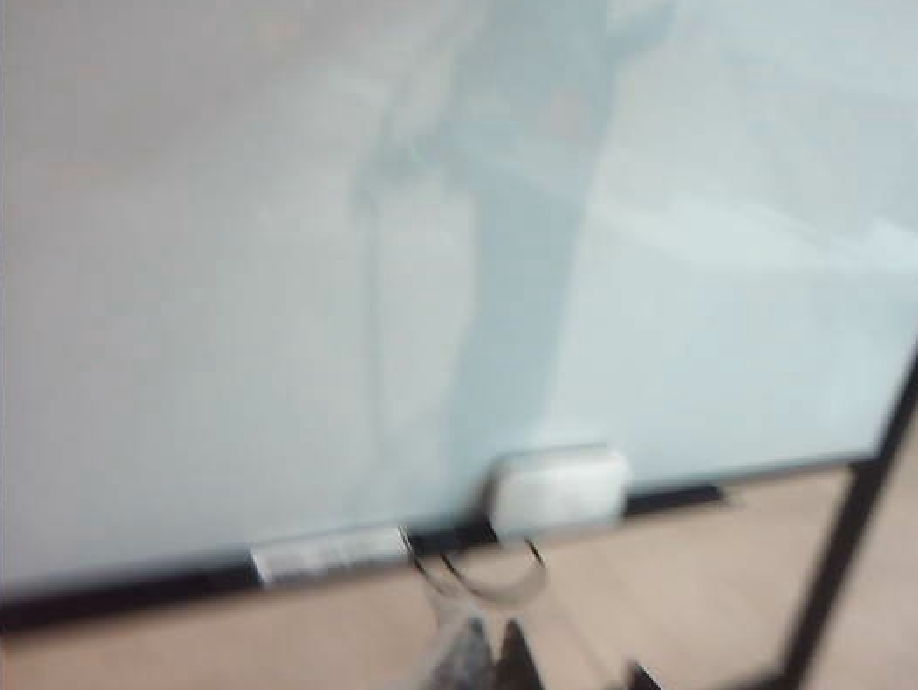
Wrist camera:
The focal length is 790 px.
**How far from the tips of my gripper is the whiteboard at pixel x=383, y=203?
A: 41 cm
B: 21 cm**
A

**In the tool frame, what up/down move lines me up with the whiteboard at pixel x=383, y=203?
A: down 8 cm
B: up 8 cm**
A

